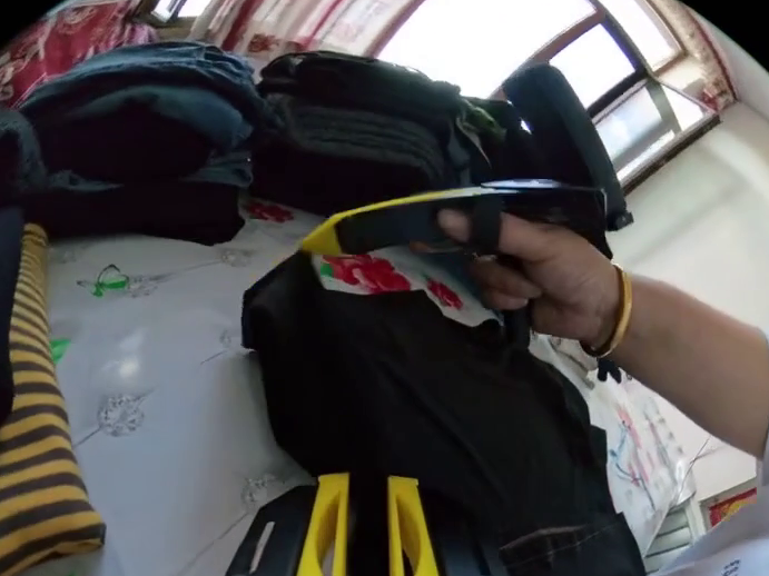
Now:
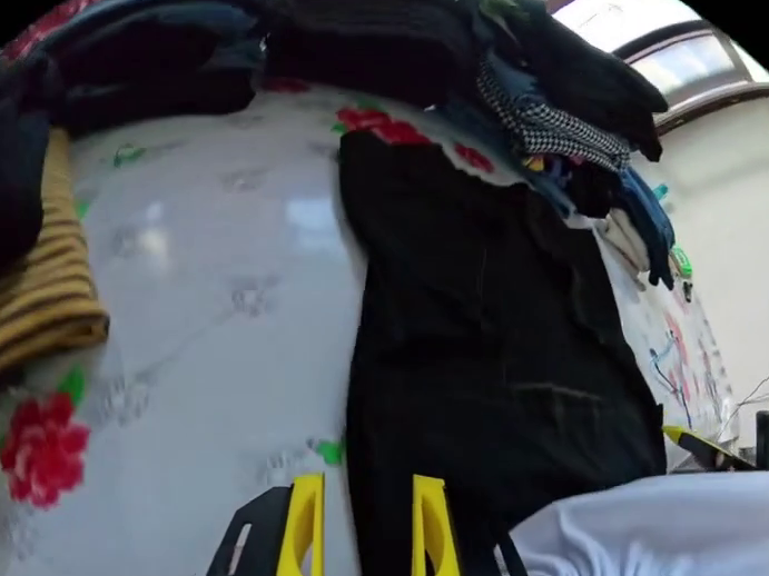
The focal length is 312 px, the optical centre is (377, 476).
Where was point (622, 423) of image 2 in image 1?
[600, 541]
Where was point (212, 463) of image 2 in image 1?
out of view
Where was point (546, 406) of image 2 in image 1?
[542, 554]
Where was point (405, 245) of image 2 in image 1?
[404, 419]
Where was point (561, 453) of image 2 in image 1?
out of view
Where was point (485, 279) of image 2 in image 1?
[475, 441]
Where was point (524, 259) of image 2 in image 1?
[503, 406]
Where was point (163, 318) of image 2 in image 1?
[165, 524]
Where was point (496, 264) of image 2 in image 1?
[482, 419]
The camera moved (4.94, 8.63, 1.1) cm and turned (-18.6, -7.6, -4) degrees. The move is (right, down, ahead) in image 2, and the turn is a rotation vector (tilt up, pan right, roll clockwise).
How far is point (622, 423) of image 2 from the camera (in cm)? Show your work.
Match in image 1: (600, 541)
Lens distortion: too large to triangulate
Depth ~ 41.4 cm
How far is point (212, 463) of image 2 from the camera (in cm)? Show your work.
Match in image 1: out of view, so can't triangulate
Depth ~ 20.9 cm
